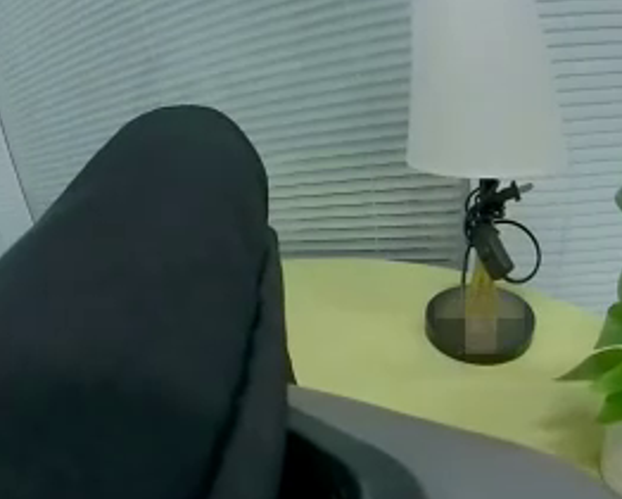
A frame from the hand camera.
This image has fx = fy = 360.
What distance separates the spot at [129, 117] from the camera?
roughly 25.0in
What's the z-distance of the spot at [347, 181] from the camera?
roughly 24.9in
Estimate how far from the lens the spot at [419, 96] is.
roughly 13.2in
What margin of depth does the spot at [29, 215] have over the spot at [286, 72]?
roughly 10.0in
